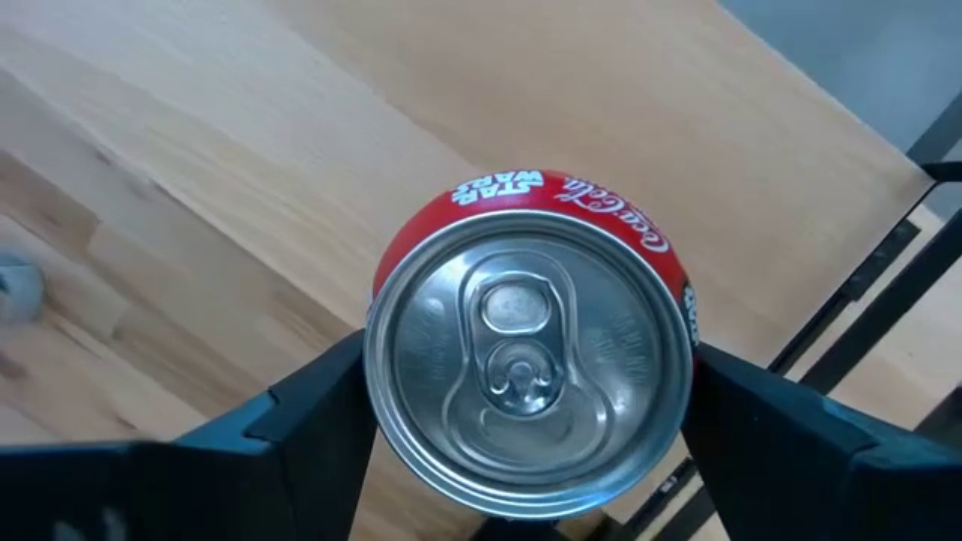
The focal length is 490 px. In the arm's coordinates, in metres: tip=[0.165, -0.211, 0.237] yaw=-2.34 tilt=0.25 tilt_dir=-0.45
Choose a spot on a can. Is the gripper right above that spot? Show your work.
Can: pixel (532, 337)
Spot straight below the gripper: (537, 352)
Offset right in the picture ≈ -0.001 m
Offset up in the picture ≈ 0.010 m
Picture right, in the arm's axes = (cos(yaw), sin(yaw)) = (cos(-2.34), sin(-2.34)) = (-0.696, -0.718)
Picture up, in the arm's axes = (-sin(yaw), cos(yaw)) = (0.718, -0.696)
Move = offset right * picture right + offset up * picture up = -0.001 * (-0.696, -0.718) + 0.010 * (0.718, -0.696) = (0.008, -0.006) m
Goal = tip + move = (0.165, -0.211) + (0.008, -0.006) = (0.173, -0.217) m
Length of the move = sqrt(0.008^2 + (-0.006)^2) = 0.010 m
Lined up (within 0.02 m)? 0.010 < 0.02, so yes
